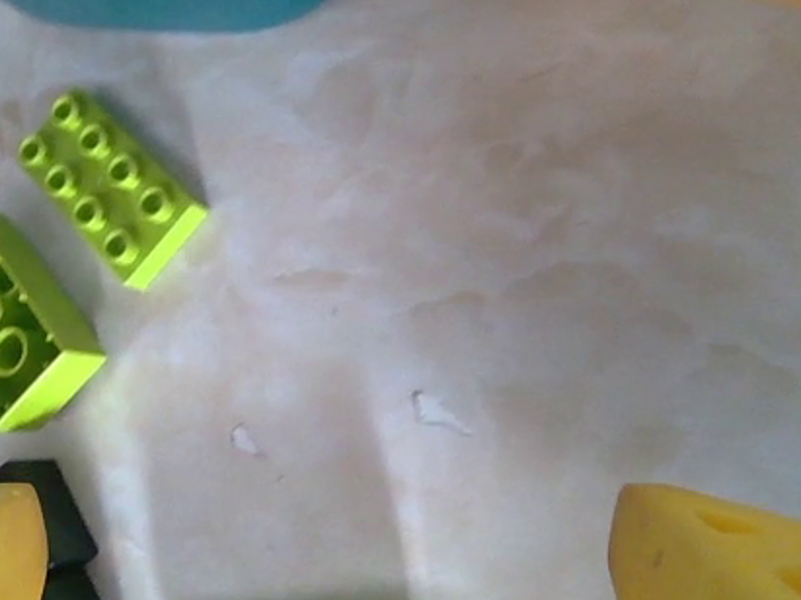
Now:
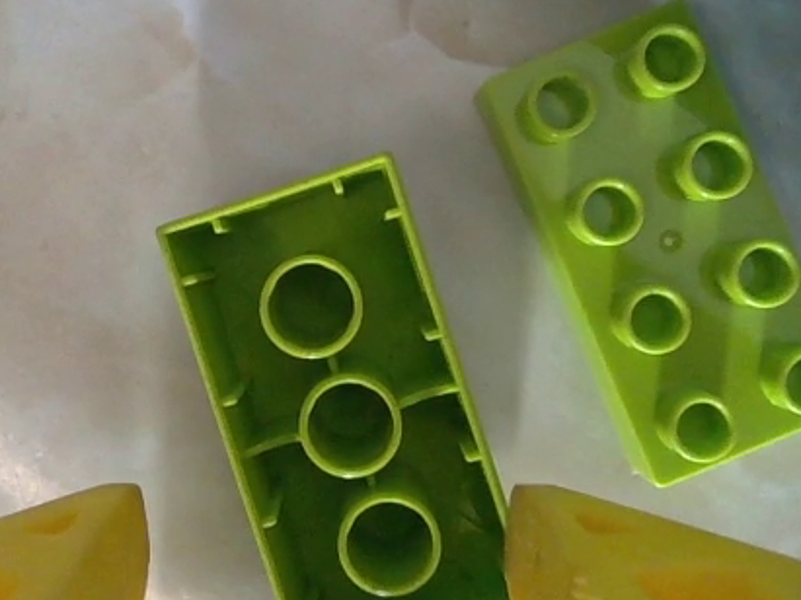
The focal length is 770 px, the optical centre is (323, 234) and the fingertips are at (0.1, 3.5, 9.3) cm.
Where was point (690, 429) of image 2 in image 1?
[122, 251]
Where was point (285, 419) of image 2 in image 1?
out of view
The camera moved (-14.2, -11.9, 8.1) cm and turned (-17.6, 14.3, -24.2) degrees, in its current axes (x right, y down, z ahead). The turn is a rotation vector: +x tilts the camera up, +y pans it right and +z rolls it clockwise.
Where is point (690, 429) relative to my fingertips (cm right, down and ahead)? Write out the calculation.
Same point in image 1: (122, 251)
Lens distortion: small
Without the rotation = (122, 251) rotated by (17.6, -14.3, 24.2) degrees = (-51, -143)
Parallax in x = -51 - 690 = -741 px
Pixels from centre = -51 - 323 = -374 px
Depth = (focal length * move right - pixels from centre * move ahead) / parallax = (770 * (-14.2) - (-374) * 8.1) / (-741) = (-10934 - (-3029.4)) / (-741) = -7904.6 / (-741) = 10.7 cm
Right of the camera = (x - centre x) * depth / focal length = (690 - 323) * 10.7 / 770 = 5.1 cm
Down from the camera = (y - centre y) * depth / focal length = (429 - 234) * 10.7 / 770 = 2.7 cm
Offset = (right, down, depth) - fingertips = (5.1, 2.7, 10.7) - (0.1, 3.5, 9.3) = (5.0, -0.8, 1.4) cm
Is that point where the fingertips would close? no
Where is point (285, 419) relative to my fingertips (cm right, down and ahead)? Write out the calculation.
Same point in image 1: out of view, so can't triangulate
Depth ~ 10.4 cm
Right of the camera = (x - centre x) * depth / focal length = (285 - 323) * 10.4 / 770 = -0.5 cm
Down from the camera = (y - centre y) * depth / focal length = (419 - 234) * 10.4 / 770 = 2.5 cm
Offset = (right, down, depth) - fingertips = (-0.5, 2.5, 10.4) - (0.1, 3.5, 9.3) = (-0.6, -1.0, 1.1) cm
Is that point where the fingertips would close? maybe
